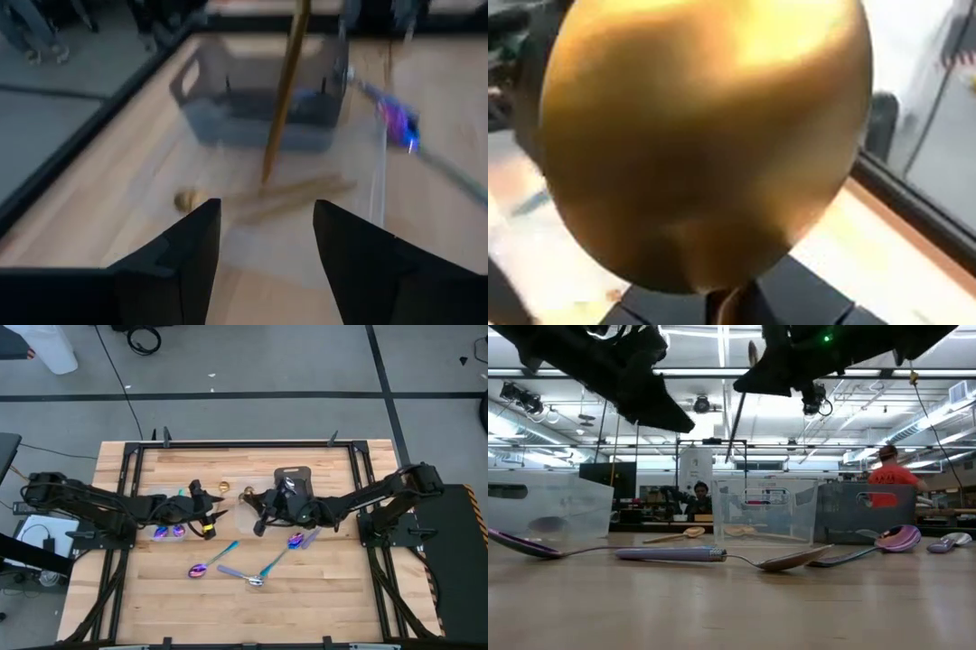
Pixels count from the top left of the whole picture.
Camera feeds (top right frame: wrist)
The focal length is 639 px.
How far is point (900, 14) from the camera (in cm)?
214.0
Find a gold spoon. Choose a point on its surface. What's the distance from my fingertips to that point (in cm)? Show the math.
Where the fingertips would meet: at (726, 249), depth ≈ 10.9 cm
Gold spoon: at (708, 97), depth ≈ 6.8 cm
Forward = object depth − fingertip depth = 6.8 − 10.9 = -4.1 cm
Right of the fingertips ≈ -0.6 cm
Down from the fingertips ≈ -2.3 cm
Straight-line distance = √(forward² + right² + down²) = √((-4.1)² + (-0.6)² + (-2.3)²) = 4.7 cm
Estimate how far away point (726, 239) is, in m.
0.075
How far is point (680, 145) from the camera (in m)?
0.069
